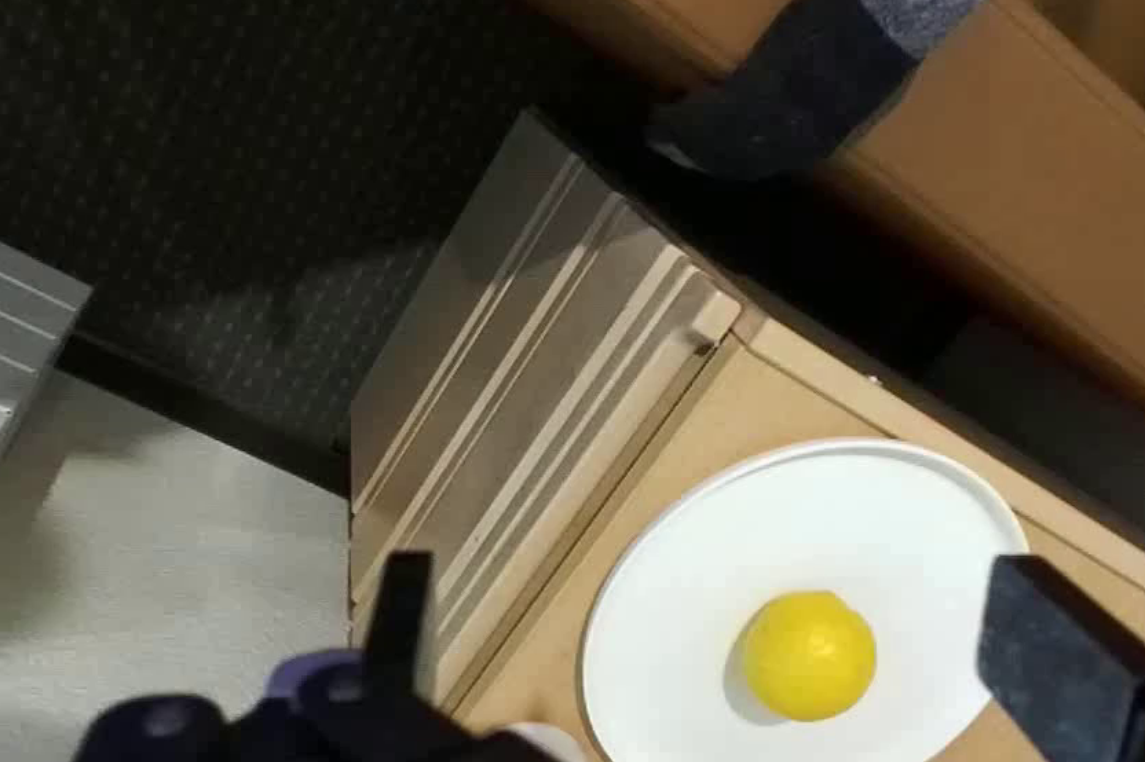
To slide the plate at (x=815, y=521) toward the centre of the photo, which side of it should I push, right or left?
right

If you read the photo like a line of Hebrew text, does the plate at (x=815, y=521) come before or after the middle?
before

